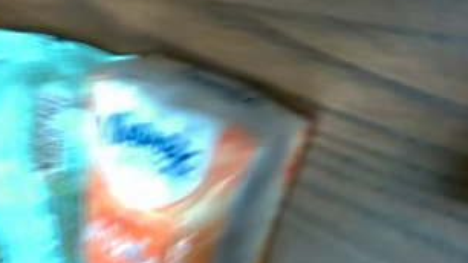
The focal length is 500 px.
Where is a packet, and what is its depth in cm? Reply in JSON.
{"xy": [196, 144], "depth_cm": 10.6}
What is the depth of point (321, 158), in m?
0.12
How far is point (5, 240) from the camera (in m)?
0.18
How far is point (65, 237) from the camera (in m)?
0.16
